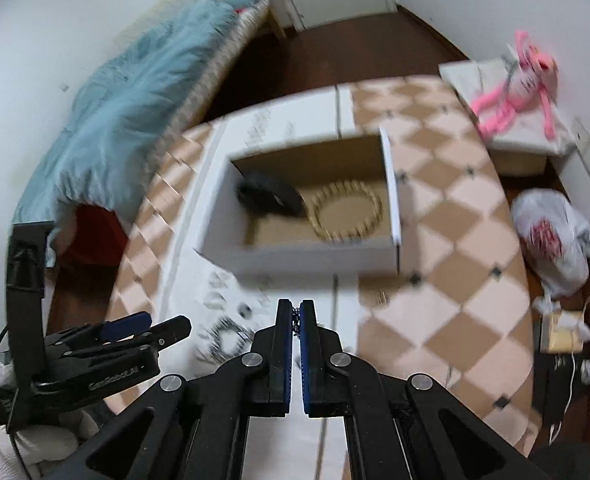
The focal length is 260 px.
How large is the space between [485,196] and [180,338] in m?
0.33

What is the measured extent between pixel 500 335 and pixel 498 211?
0.417 feet

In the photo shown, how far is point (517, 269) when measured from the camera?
18.2 cm

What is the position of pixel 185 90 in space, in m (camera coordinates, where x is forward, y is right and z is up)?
(0.640, -0.325, 0.445)

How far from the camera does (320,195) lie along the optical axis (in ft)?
0.97

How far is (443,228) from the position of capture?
23.2 centimetres

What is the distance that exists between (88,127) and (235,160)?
0.50 m

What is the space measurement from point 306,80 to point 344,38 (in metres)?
0.66

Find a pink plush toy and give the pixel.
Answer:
(517, 87)

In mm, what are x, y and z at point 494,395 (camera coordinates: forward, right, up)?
(145, 170, -132)

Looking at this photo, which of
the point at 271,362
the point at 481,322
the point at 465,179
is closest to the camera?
the point at 271,362

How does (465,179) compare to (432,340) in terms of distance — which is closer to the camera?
(432,340)

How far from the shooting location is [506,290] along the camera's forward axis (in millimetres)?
180

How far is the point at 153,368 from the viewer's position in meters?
0.13

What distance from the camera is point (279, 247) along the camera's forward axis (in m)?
0.21

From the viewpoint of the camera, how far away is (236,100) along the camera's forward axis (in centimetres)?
144.6

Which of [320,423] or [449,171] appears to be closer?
[320,423]

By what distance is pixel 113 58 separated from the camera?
4.658 feet

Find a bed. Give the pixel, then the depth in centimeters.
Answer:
[195,91], 68.4 centimeters

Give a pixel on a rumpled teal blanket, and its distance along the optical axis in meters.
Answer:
(135, 91), 0.519 meters
